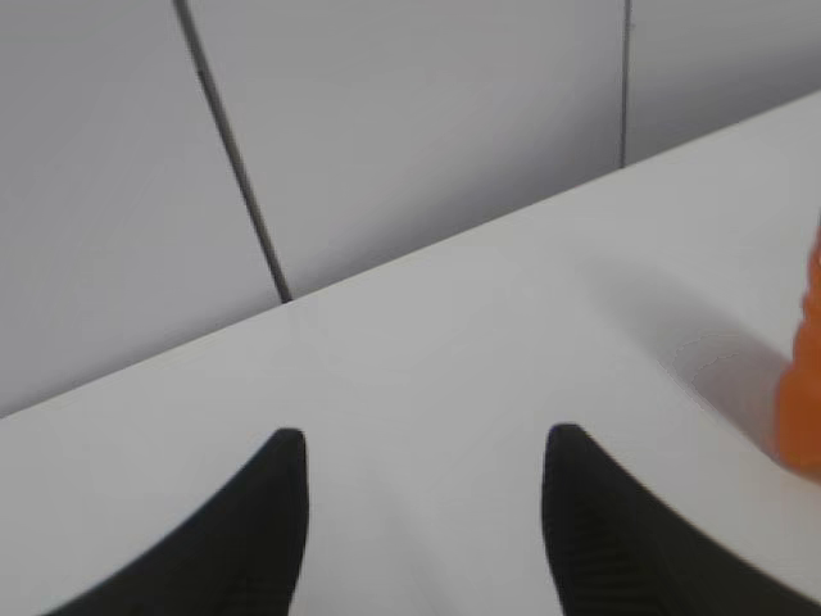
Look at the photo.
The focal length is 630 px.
What's the sideways correction so the jaws line up with the bottle at column 799, row 388 in meters? Roughly is fine. Answer: right: 0.16m
Would the gripper still be short of the bottle at column 799, row 388 after advancing 0.1m in the direction it points? Write 1 for yes and 0 for no. Answer: 1
